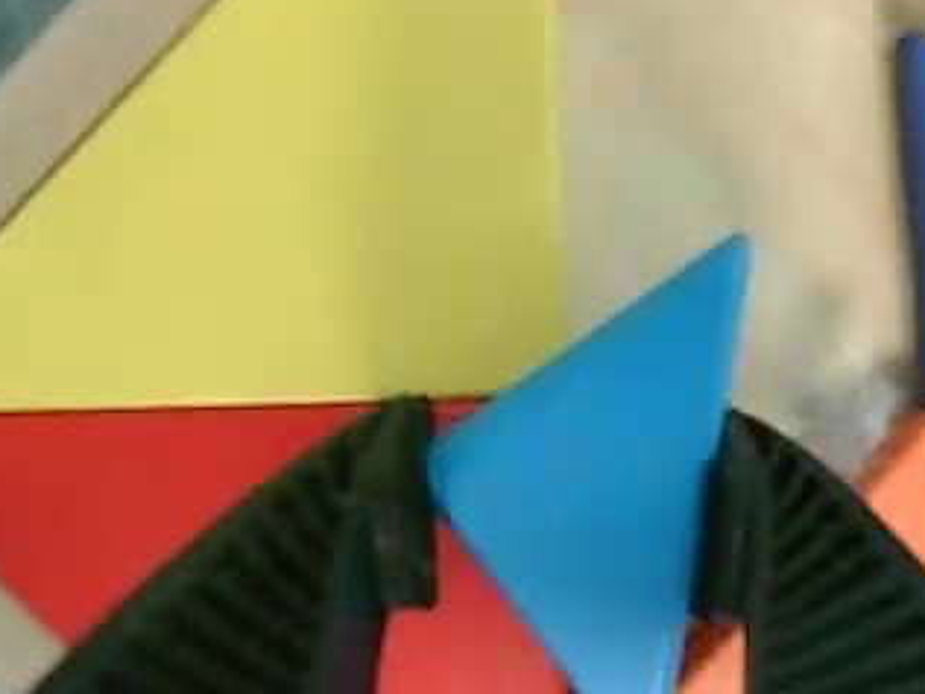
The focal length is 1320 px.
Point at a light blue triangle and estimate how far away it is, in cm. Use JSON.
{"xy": [575, 478], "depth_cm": 11.2}
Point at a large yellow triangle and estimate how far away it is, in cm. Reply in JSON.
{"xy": [305, 215], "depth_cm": 12.4}
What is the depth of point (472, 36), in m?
0.125
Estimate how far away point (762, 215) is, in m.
0.131
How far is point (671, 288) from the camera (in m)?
0.114
